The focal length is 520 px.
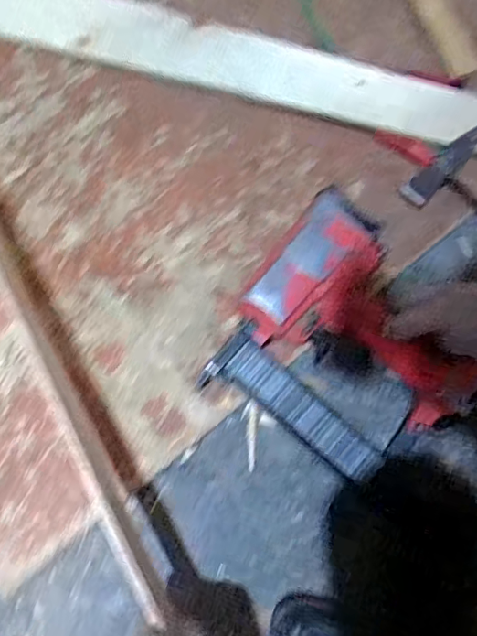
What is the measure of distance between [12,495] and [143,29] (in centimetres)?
58.5

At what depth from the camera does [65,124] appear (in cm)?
62.9

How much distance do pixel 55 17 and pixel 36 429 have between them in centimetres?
56.4

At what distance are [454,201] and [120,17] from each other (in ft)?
1.552

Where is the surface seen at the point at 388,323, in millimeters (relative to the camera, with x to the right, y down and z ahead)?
(142, 6, 512)

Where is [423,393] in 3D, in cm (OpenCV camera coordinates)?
(18.2, 7.6, 53.3)

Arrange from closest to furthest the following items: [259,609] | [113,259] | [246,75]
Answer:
1. [259,609]
2. [113,259]
3. [246,75]

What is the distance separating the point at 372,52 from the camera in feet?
2.535

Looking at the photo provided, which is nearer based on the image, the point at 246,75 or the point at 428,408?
the point at 428,408

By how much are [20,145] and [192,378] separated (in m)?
0.350

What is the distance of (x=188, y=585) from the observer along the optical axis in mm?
496

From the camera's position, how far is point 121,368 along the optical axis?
1.768ft

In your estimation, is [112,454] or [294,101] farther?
[294,101]

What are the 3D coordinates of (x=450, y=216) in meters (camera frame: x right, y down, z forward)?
(0.235, -0.112, 0.608)

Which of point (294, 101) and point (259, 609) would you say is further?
point (294, 101)

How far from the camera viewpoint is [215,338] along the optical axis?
55.2cm

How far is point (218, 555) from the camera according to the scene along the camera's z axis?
1.680 feet

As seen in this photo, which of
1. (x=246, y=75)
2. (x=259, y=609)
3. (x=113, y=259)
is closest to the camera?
(x=259, y=609)

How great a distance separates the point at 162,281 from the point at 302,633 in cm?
37.4

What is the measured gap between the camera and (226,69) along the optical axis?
0.668 meters

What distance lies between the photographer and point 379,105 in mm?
653

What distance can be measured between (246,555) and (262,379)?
17.9 centimetres

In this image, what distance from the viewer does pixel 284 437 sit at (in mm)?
543
